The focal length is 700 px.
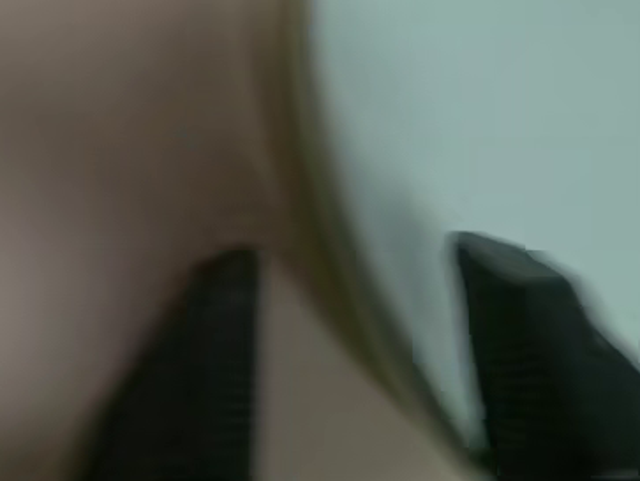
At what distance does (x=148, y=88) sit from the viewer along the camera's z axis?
100 millimetres

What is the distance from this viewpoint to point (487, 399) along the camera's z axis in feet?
0.276

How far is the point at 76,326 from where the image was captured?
9.0cm

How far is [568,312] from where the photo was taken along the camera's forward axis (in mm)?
76

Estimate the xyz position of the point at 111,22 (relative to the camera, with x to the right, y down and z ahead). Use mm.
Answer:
(-30, -32, 99)

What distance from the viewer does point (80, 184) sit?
0.093 metres

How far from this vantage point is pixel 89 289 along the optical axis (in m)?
0.091

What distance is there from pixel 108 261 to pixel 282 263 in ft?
0.081

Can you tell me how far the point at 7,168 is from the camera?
8.9 cm

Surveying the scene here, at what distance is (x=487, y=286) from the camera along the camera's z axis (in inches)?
3.39

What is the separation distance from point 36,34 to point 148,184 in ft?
0.084

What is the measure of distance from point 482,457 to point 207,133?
5.9 cm

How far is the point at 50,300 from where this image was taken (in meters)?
0.089

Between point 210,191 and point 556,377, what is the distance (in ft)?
0.179

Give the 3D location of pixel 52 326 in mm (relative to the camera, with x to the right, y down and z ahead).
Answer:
(-34, 11, 88)

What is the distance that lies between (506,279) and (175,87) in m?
0.055

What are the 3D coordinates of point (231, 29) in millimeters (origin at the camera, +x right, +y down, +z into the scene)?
(-14, -34, 111)

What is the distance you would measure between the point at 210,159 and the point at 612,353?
0.197ft
